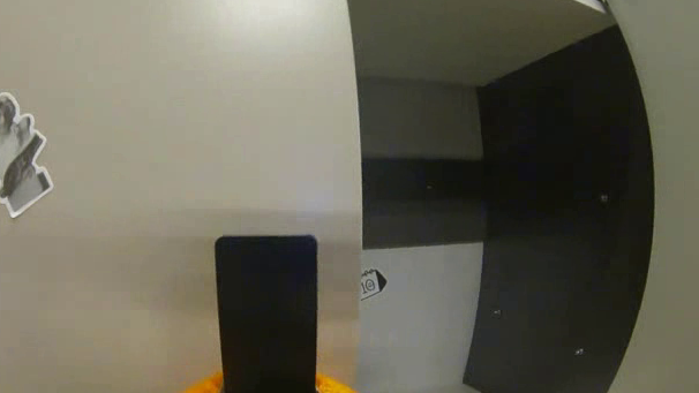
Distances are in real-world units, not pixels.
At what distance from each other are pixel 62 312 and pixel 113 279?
1.29 inches

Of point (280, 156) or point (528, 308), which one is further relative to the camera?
point (528, 308)

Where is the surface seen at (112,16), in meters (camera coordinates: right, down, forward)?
(-0.100, -0.095, 0.122)

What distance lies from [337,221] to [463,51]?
29.0cm

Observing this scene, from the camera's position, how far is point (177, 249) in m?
0.128

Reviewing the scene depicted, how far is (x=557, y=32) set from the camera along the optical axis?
0.867 feet

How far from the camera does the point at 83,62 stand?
11.8 cm

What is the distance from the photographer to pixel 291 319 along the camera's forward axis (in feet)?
0.341

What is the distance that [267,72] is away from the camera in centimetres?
13.9

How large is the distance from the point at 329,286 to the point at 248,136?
7.4cm

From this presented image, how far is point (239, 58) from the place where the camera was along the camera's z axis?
0.136 meters

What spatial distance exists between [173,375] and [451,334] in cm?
40.6

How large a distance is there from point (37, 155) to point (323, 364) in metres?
0.160

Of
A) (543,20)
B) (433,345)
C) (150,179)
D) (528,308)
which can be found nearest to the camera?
(150,179)

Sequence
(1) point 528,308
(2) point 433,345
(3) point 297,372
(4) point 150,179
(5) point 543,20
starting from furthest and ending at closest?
1. (2) point 433,345
2. (1) point 528,308
3. (5) point 543,20
4. (4) point 150,179
5. (3) point 297,372

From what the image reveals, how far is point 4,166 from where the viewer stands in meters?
0.107

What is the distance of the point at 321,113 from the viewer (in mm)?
144

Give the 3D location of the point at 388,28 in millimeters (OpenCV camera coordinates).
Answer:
(40, -163, 288)

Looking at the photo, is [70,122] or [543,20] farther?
[543,20]

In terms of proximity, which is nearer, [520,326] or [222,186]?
[222,186]

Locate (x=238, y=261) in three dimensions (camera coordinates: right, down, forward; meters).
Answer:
(-0.031, 0.021, 0.100)

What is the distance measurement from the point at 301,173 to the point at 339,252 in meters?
0.039

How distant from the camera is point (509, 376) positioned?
1.193 feet
